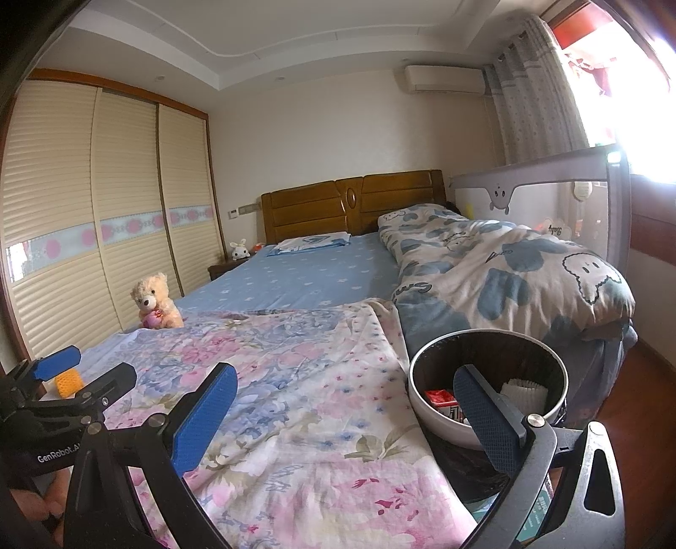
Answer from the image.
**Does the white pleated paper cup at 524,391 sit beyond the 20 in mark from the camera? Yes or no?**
No.

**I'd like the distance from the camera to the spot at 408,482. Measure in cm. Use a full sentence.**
The camera sees the spot at 408,482 at a depth of 16.4 cm.

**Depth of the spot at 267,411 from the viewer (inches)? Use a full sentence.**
The spot at 267,411 lies at roughly 10.9 in from the camera.

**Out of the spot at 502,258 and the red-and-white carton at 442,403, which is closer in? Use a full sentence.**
For the spot at 502,258 versus the red-and-white carton at 442,403, closer to the camera is the red-and-white carton at 442,403.

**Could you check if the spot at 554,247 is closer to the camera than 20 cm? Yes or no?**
No.

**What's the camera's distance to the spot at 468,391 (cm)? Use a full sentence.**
The z-distance from the camera to the spot at 468,391 is 9.0 cm.

